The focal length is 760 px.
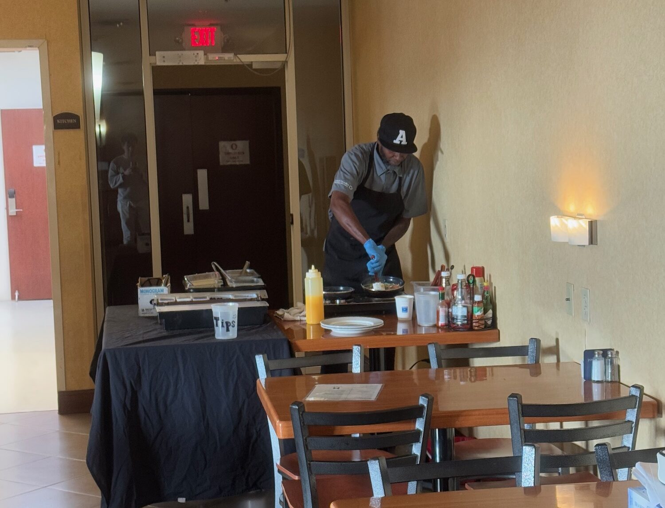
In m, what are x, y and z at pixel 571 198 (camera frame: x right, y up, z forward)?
(0.75, 0.17, 2.41)

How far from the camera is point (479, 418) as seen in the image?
202 cm

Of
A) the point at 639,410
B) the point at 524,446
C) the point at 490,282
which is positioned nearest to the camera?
the point at 524,446

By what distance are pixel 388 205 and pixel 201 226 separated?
306 centimetres

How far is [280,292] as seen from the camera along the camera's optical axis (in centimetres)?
684

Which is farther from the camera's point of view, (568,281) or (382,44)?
(382,44)

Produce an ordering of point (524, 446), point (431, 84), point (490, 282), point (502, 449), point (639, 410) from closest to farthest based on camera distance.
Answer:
point (524, 446), point (639, 410), point (502, 449), point (490, 282), point (431, 84)

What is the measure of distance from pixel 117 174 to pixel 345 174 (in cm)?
200

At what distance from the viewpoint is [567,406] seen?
1835mm

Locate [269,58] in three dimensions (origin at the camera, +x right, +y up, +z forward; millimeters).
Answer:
(-444, 1385, 5414)

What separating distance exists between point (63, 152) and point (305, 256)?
1805mm

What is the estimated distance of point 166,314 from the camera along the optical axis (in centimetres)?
302

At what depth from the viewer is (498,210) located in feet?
10.0

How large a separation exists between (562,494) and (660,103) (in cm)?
101

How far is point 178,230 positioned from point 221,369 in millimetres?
3909

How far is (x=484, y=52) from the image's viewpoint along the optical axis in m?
3.12

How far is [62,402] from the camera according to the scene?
15.8 ft

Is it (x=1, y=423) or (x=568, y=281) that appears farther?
(x=1, y=423)

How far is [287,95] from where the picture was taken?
5.45 metres

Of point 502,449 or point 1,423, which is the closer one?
point 502,449

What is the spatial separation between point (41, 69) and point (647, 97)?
12.7ft

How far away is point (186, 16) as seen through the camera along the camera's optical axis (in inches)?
211

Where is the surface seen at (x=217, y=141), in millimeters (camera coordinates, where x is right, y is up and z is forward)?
(-1010, 981, 6684)
